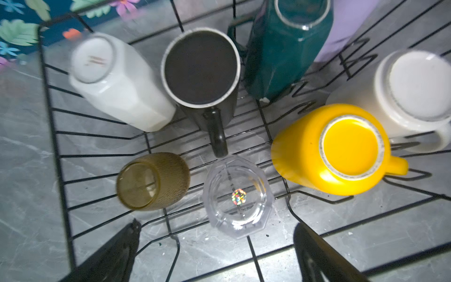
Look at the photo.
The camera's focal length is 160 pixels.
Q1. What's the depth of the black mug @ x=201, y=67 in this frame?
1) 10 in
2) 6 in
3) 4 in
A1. 2) 6 in

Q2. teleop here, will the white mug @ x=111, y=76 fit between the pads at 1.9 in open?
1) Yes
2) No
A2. 2) No

